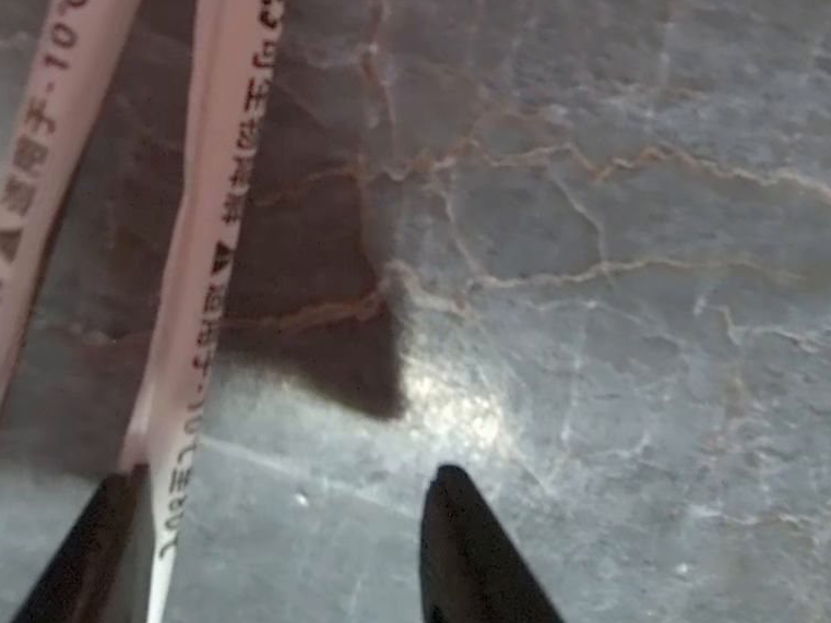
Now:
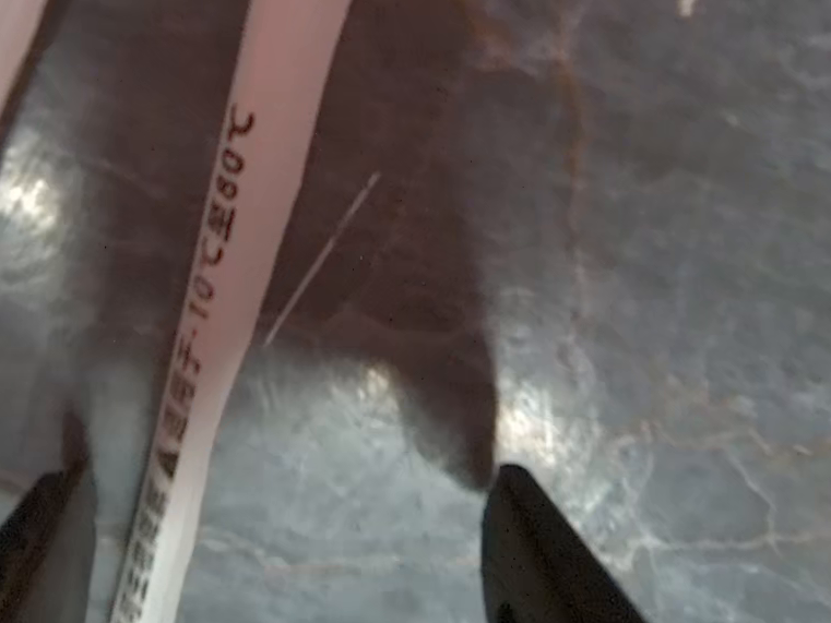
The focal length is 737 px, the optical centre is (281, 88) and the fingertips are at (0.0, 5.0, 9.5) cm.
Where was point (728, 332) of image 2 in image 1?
[531, 31]
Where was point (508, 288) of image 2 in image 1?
out of view
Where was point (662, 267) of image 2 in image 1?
out of view
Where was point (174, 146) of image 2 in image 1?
out of view
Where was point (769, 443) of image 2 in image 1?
[588, 157]
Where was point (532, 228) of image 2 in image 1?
out of view
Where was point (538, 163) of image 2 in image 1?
out of view
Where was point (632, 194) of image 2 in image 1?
out of view
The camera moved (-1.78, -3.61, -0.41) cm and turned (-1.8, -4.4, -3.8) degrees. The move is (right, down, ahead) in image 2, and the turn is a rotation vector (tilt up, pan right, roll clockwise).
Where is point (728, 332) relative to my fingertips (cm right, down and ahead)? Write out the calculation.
Same point in image 1: (531, 31)
Lens distortion: small
Without the rotation = (531, 31) rotated by (1.8, 4.4, 3.8) degrees = (601, 25)
Shift in y = 25 - 332 = -307 px
Pixels from centre = 25 - 88 = -63 px
Depth = (focal length × move down - pixels from centre × move ahead) / shift = (737 × (-3.61) - (-63) × (-0.41)) / (-307) = (-2660.57 - 25.83) / (-307) = -2686.4 / (-307) = 8.8 cm
Right of the camera ≈ 5.3 cm
Down from the camera ≈ 2.7 cm
Offset = (right, down, depth) - fingertips = (5.3, 2.7, 8.8) - (0.0, 5.0, 9.5) = (5.3, -2.3, -0.7) cm
Between the fingers? no
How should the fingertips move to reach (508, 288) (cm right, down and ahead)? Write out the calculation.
Same point in image 1: out of view, so can't triangulate
Depth by eye ≈ 9.0 cm
Right of the camera = (x - centre x) × depth / focal length = (508 - 281) × 9.0 / 737 = 2.8 cm
Down from the camera = (y - centre y) × depth / focal length = (288 - 88) × 9.0 / 737 = 2.4 cm
Offset = (right, down, depth) - fingertips = (2.8, 2.4, 9.0) - (0.0, 5.0, 9.5) = (2.8, -2.6, -0.5) cm
Between the fingers? no
